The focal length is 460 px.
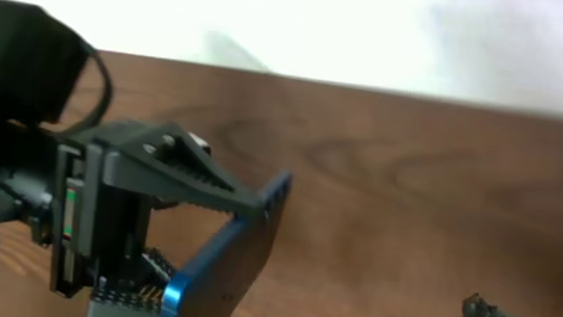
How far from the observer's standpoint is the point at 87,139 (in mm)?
221

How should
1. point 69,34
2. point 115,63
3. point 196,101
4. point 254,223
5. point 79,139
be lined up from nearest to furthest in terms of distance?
point 79,139 → point 254,223 → point 69,34 → point 196,101 → point 115,63

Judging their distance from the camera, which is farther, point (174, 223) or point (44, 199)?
point (174, 223)

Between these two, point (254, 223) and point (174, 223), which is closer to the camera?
point (254, 223)

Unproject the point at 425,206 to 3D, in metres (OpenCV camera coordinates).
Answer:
(0.141, 0.049, 0.479)

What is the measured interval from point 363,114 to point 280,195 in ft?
0.959

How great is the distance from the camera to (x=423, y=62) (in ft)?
1.665

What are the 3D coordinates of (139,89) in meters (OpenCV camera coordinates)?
(-0.202, -0.098, 0.630)

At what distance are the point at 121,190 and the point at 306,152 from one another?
0.314 meters

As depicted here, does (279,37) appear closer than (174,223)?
No

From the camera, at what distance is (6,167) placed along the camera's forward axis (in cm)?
24.2

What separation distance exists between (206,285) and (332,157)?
345mm

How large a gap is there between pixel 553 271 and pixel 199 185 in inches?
14.05

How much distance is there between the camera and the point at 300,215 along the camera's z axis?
490 mm

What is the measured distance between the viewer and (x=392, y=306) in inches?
16.86

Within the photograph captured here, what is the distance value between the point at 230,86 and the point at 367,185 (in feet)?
0.747

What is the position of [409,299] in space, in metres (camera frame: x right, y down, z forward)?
(0.116, 0.130, 0.430)

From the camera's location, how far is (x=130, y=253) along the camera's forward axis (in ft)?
0.919

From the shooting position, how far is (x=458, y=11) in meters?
0.445

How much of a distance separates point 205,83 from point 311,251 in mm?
280

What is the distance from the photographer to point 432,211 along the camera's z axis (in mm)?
475

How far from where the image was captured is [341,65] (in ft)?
1.803

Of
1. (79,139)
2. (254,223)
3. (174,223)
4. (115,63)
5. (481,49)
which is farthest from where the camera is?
(115,63)
